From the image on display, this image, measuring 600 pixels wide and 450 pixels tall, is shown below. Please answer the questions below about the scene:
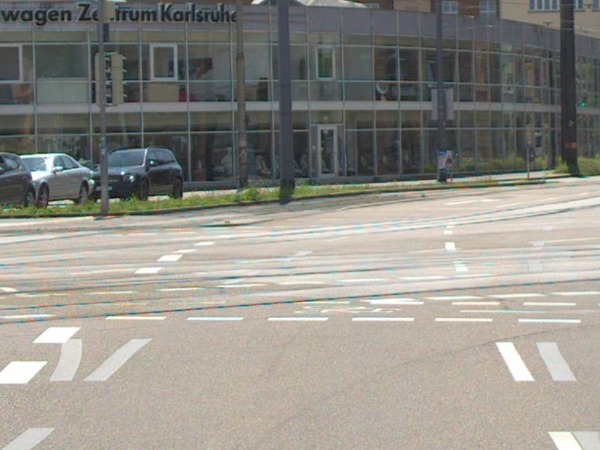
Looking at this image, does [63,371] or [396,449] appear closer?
[396,449]

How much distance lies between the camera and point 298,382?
18.3 meters

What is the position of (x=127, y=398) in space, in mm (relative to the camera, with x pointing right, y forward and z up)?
(-1065, 17308, -1061)

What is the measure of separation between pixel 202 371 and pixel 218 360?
63 centimetres

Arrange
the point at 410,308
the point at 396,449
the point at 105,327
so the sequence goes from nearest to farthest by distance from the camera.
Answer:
the point at 396,449 → the point at 105,327 → the point at 410,308

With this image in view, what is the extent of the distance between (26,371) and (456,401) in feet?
11.1

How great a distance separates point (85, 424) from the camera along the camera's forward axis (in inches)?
624

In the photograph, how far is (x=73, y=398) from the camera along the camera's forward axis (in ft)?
57.1

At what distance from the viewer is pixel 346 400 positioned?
17.2m

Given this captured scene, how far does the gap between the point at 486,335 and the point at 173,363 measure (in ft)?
10.8

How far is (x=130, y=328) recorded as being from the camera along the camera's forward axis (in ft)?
73.3

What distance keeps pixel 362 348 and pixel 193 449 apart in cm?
610

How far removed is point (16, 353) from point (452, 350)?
3.16m

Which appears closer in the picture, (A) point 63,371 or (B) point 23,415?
(B) point 23,415

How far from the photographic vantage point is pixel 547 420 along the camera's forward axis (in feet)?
52.4

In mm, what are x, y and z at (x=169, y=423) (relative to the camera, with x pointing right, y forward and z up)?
(-744, 16057, -1127)

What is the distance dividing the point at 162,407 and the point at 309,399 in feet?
3.16

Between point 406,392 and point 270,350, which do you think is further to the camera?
point 270,350

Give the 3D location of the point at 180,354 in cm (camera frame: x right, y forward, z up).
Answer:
(-86, 2015, -93)

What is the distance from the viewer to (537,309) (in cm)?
2431

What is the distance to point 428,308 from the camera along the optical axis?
80.4ft

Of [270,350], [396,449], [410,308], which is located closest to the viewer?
[396,449]

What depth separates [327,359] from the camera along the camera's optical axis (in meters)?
19.8
